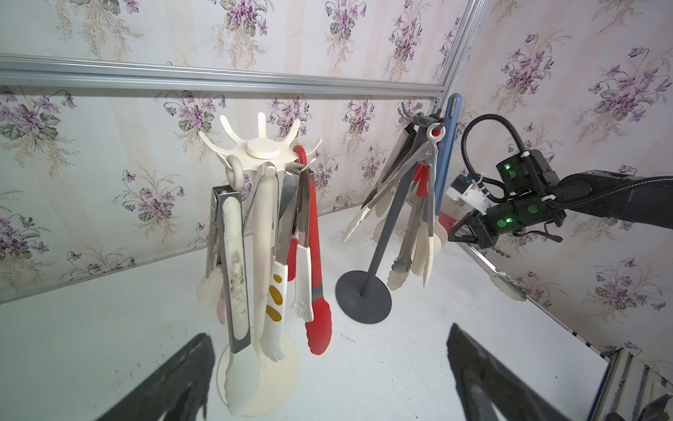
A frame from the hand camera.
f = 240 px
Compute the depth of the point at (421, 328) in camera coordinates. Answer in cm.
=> 55.6 cm
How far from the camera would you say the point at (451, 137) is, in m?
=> 0.338 m
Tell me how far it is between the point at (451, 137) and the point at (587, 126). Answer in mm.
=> 539 mm
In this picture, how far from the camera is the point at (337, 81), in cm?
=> 57.5 cm
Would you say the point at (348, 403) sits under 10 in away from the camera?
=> no
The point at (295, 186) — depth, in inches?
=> 7.6 in
